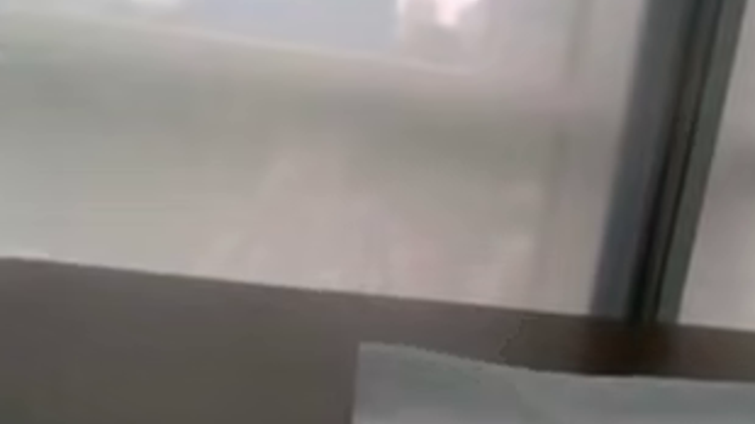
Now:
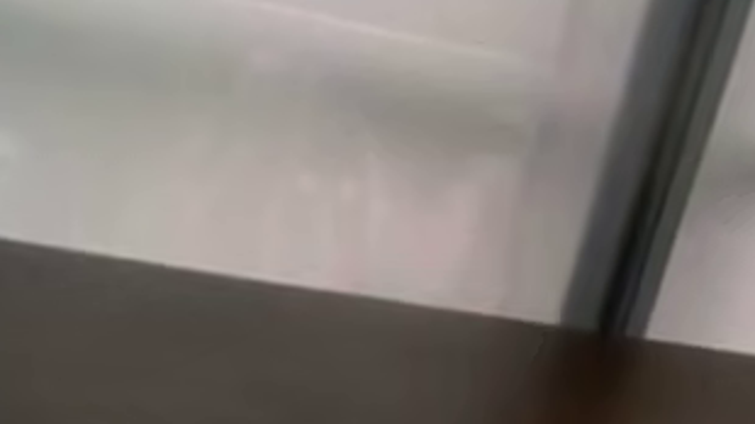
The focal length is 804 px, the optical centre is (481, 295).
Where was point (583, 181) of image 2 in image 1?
[599, 185]
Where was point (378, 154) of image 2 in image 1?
[410, 173]
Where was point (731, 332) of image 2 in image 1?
out of view
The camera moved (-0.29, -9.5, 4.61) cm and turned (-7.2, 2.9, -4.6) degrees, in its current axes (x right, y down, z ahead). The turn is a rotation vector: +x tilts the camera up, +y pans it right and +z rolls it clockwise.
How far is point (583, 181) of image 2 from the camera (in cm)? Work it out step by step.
Match in image 1: (599, 185)
Lens distortion: small
Without the rotation = (599, 185) rotated by (7.2, -2.9, 4.6) degrees = (573, 89)
Parallax in y = 89 − 181 = -92 px
Pixels from centre = 89 − 295 = -206 px
Depth = (focal length × move down − pixels from centre × move ahead) / parallax = (804 × (-9.5) − (-206) × 4.61) / (-92) = (-7638 − (-949.66)) / (-92) = -6688.34 / (-92) = 72.7 cm
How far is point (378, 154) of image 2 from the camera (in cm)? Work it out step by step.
Match in image 1: (410, 173)
Lens distortion: small
Without the rotation = (410, 173) rotated by (7.2, -2.9, 4.6) degrees = (381, 59)
Parallax in y = 59 − 154 = -95 px
Pixels from centre = 59 − 295 = -236 px
Depth = (focal length × move down − pixels from centre × move ahead) / parallax = (804 × (-9.5) − (-236) × 4.61) / (-95) = (-7638 − (-1087.96)) / (-95) = -6550.04 / (-95) = 68.9 cm
